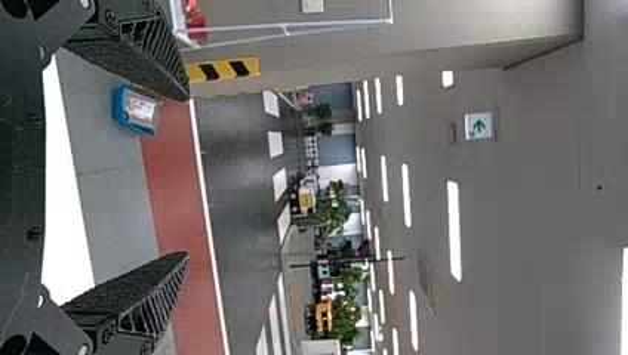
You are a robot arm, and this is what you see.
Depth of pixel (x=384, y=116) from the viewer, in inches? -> roughly 317.8 inches
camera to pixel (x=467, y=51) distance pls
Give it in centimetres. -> roughly 200.5 centimetres
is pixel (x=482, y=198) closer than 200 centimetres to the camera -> no
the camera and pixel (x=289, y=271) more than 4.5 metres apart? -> yes
